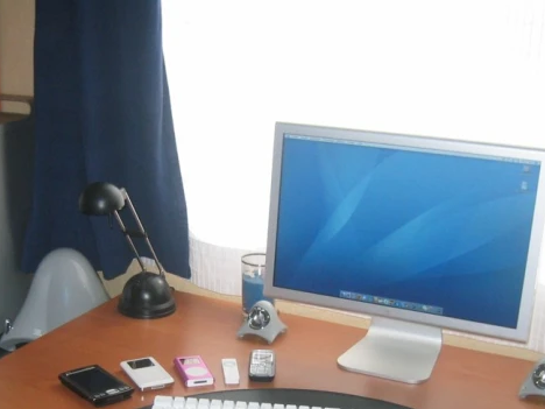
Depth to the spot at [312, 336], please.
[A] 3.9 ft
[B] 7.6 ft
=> B
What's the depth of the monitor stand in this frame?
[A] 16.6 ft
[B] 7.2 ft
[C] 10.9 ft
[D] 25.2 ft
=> B
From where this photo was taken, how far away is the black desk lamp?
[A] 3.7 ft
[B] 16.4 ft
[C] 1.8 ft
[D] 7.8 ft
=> D
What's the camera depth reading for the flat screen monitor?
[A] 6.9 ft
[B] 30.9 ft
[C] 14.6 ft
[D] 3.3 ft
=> A
